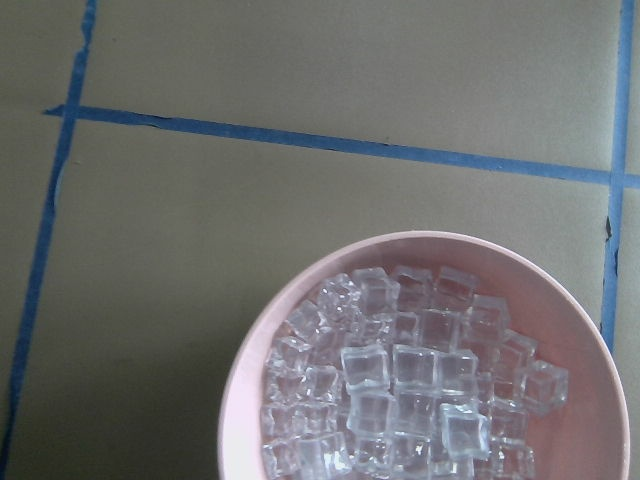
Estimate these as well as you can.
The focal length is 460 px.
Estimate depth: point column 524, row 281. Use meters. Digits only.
0.25
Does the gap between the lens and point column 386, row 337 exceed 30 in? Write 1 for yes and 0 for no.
0
